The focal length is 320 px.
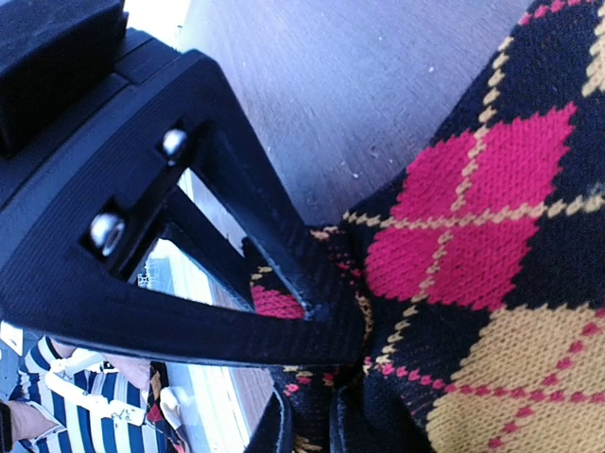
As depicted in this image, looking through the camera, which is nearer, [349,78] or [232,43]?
[349,78]

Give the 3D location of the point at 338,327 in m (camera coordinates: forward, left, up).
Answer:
(0.075, -0.008, -0.025)

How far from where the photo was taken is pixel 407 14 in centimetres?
6.9

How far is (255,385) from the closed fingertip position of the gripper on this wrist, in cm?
7.7

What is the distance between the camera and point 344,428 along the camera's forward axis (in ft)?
0.213

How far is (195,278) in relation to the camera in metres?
0.259

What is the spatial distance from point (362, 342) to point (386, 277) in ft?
0.066

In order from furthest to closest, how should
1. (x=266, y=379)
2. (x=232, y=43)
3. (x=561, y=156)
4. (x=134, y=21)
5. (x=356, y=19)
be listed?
(x=134, y=21)
(x=232, y=43)
(x=266, y=379)
(x=356, y=19)
(x=561, y=156)

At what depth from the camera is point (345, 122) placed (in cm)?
9.3

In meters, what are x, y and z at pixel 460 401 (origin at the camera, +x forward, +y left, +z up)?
(0.050, -0.029, -0.034)

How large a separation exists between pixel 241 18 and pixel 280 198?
0.170 m

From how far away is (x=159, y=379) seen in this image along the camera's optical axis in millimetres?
458

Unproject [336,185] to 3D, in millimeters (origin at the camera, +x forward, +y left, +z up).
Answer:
(98, -9, 12)

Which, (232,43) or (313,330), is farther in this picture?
(232,43)

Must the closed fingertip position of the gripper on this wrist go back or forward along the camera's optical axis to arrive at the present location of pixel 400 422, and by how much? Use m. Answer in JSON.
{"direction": "back", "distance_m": 0.032}

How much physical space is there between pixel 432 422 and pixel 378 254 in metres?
0.040

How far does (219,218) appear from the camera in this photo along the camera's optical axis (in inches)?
7.82

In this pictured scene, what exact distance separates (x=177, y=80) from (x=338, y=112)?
54 millimetres

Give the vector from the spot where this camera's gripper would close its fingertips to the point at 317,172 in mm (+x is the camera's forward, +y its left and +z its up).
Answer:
(14, -2, 72)

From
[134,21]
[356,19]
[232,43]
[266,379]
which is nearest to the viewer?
[356,19]

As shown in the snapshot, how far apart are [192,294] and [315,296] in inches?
8.85

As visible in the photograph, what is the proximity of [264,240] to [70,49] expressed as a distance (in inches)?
2.28

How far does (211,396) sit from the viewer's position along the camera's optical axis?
23.1cm

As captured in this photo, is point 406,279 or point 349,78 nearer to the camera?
point 406,279

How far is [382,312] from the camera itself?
0.071 meters

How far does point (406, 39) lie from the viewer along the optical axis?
71mm

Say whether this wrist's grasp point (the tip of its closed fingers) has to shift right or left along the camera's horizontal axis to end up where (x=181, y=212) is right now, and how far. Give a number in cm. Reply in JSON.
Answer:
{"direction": "left", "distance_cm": 4.3}
